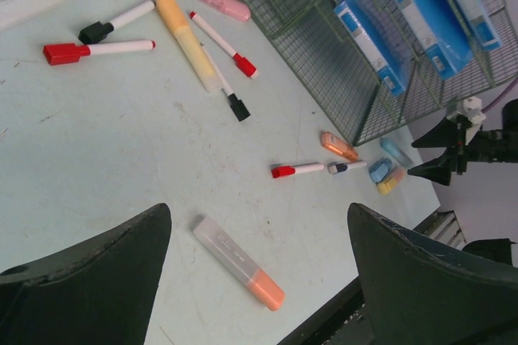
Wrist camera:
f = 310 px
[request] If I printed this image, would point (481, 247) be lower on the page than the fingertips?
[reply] yes
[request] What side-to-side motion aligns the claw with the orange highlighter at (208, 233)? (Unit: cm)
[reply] left: 4.7 cm
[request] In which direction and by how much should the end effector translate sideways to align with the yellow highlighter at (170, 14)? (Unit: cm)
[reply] left: 9.7 cm
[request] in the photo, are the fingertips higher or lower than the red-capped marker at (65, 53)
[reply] lower
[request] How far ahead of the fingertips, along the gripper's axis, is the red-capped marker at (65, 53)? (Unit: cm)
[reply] 16.1 cm
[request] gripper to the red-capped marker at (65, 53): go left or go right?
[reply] left
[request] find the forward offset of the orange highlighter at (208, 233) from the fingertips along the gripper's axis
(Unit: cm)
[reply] 6.1 cm
